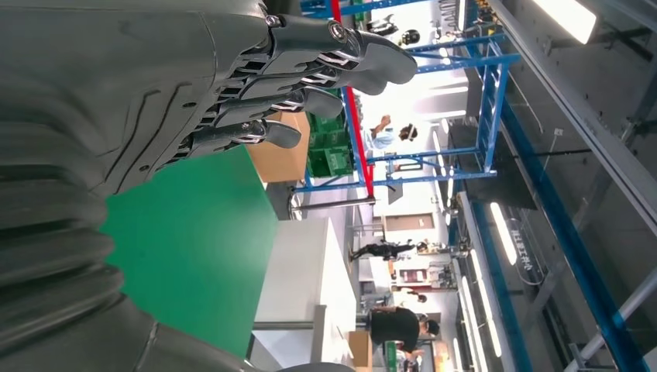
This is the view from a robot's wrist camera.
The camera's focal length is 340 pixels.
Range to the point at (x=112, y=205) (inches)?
17 in
